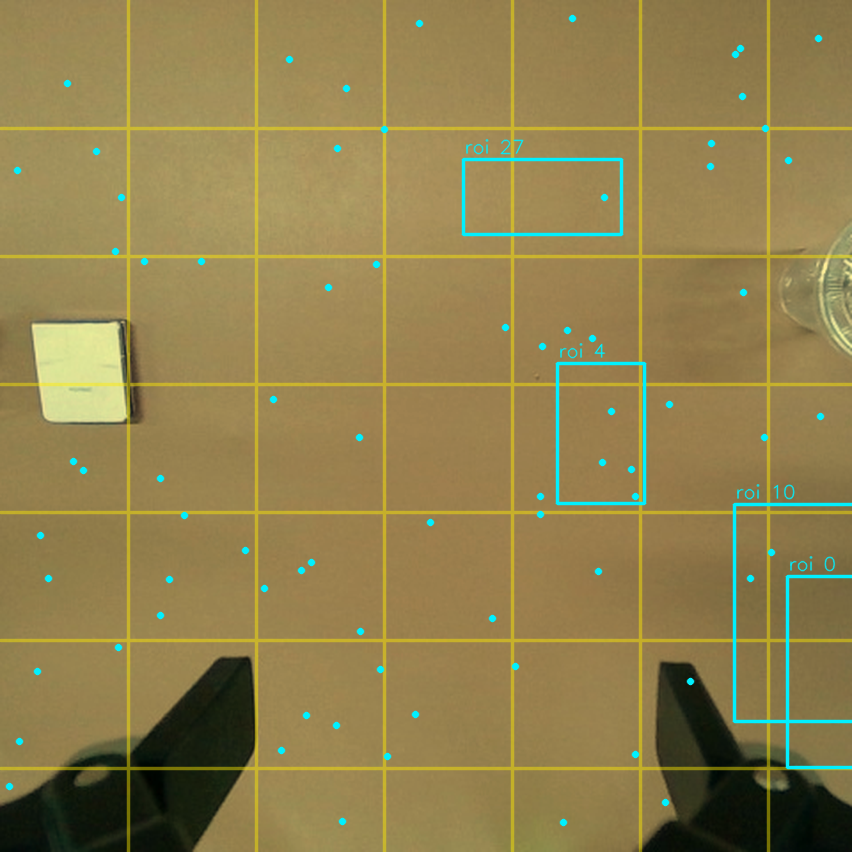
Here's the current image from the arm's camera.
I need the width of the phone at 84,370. 8.1 centimeters.
